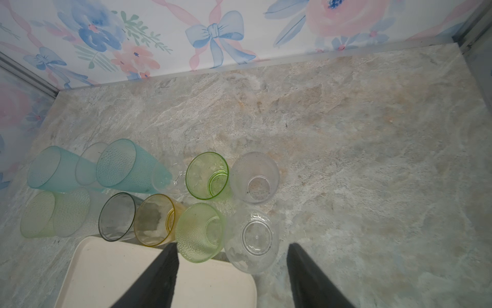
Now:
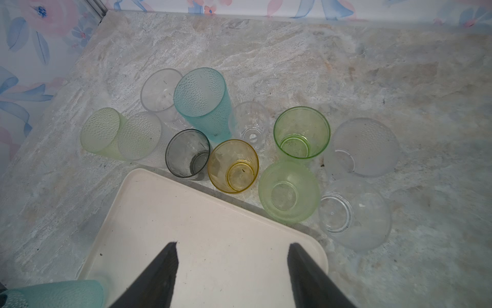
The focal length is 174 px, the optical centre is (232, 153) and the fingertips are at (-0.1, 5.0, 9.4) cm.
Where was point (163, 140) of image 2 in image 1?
[94, 209]
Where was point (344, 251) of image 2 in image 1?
[272, 271]
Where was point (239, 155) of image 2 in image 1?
[169, 204]
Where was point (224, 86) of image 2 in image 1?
[135, 151]
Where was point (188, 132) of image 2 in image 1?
[118, 196]
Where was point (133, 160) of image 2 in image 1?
[67, 235]
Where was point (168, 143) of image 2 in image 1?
[101, 210]
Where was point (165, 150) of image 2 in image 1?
[98, 218]
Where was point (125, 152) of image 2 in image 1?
[60, 230]
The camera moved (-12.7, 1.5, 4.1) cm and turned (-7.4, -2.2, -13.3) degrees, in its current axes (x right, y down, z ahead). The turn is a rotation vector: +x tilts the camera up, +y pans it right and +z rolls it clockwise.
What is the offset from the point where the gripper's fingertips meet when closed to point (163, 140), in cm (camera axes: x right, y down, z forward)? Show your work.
In image 1: (94, 209)
Lens distortion: small
Corrected for the turn = (94, 209) rotated by (7.4, 2.2, 13.3) degrees = (101, 154)
Parallax in x = 101 - 163 = -62 px
Pixels from centre = 101 - 232 = -131 px
Depth = (focal length * move right - pixels from centre * move ahead) / parallax = (174 * (-12.7) - (-131) * 4.1) / (-62) = (-2209.8 - (-537.1)) / (-62) = -1672.7 / (-62) = 27.0 cm
Right of the camera = (x - centre x) * depth / focal length = (163 - 232) * 27.0 / 174 = -10.7 cm
Down from the camera = (y - centre y) * depth / focal length = (140 - 153) * 27.0 / 174 = -2.0 cm
From the fingertips = (right, down, depth) - fingertips = (-10.7, -2.0, 27.0) - (-0.1, 5.0, 9.4) = (-10.6, -7.0, 17.6) cm
Between the fingers? no
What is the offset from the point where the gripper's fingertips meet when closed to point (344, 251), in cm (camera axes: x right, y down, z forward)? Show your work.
In image 1: (272, 271)
Lens distortion: small
Corrected for the turn = (272, 271) rotated by (7.4, 2.2, 13.3) degrees = (252, 248)
Parallax in x = 252 - 344 = -92 px
Pixels from centre = 252 - 232 = 20 px
Depth = (focal length * move right - pixels from centre * move ahead) / parallax = (174 * (-12.7) - 20 * 4.1) / (-92) = (-2209.8 - 82) / (-92) = -2291.8 / (-92) = 24.9 cm
Right of the camera ≈ 16.2 cm
Down from the camera ≈ 13.3 cm
From the fingertips = (right, down, depth) - fingertips = (16.2, 13.3, 24.9) - (-0.1, 5.0, 9.4) = (16.3, 8.3, 15.5) cm
Between the fingers? no
